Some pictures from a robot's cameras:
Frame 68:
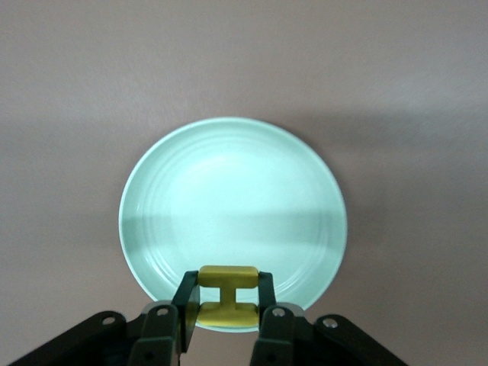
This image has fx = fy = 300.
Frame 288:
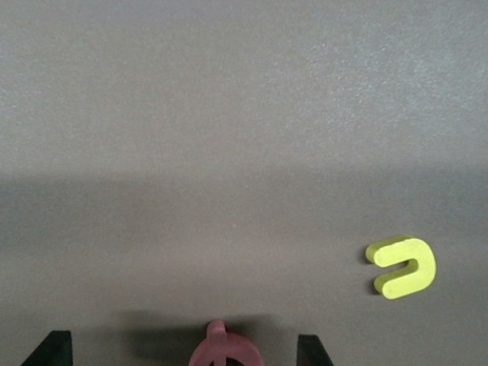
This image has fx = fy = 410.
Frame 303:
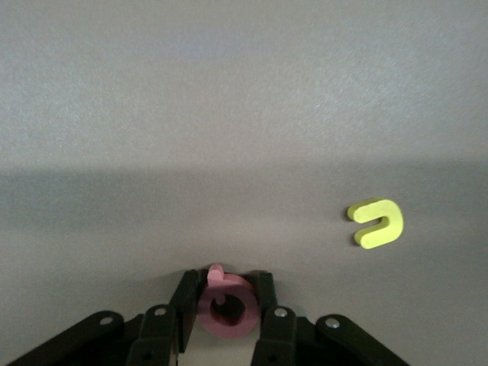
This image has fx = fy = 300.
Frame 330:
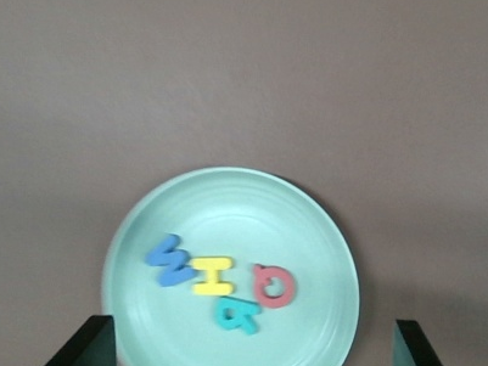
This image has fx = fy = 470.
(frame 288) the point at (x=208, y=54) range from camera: 6.2 inches.
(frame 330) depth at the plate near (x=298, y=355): 14.8 inches.
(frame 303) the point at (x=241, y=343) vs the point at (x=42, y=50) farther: The point at (x=241, y=343).
